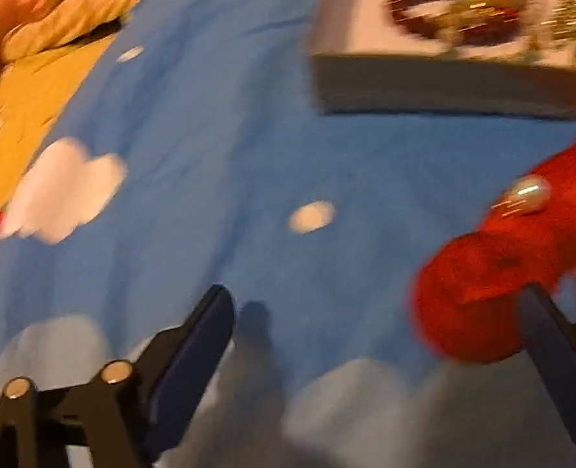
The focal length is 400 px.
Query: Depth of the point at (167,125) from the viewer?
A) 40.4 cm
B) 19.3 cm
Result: B
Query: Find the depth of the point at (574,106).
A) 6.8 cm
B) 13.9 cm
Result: B
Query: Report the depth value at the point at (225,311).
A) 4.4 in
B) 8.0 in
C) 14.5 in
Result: A
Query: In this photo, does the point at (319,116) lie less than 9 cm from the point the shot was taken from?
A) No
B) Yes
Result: A
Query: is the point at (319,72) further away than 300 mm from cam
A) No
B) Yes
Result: A
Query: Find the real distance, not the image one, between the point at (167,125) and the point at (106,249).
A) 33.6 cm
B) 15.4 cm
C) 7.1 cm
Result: C
